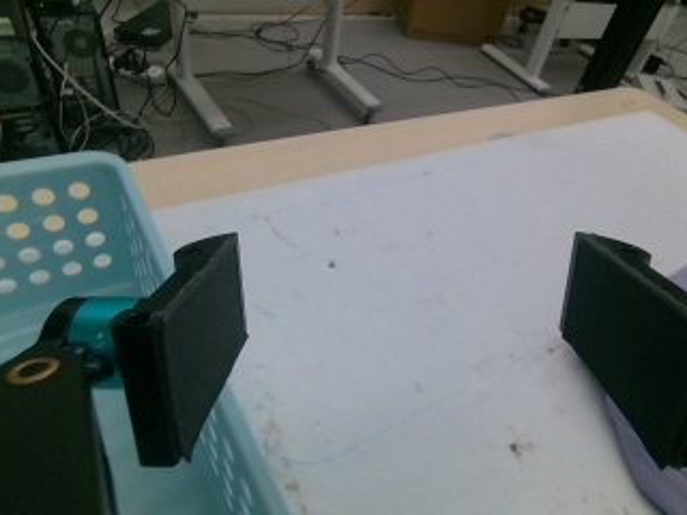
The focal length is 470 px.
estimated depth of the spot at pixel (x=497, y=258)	0.341 meters
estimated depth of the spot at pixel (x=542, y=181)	0.426 meters
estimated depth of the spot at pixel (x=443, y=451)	0.232 meters
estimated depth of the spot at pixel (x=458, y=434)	0.240 meters
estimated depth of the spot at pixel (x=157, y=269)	0.198 meters
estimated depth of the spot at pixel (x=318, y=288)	0.298 meters
